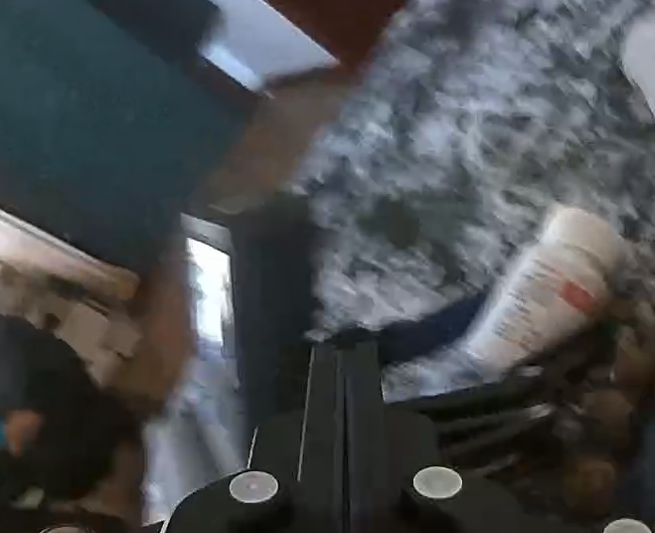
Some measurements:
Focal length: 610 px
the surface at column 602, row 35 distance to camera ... 33.9 cm.
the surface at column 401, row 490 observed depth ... 8.2 cm.
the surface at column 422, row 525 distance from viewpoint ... 7.7 cm.
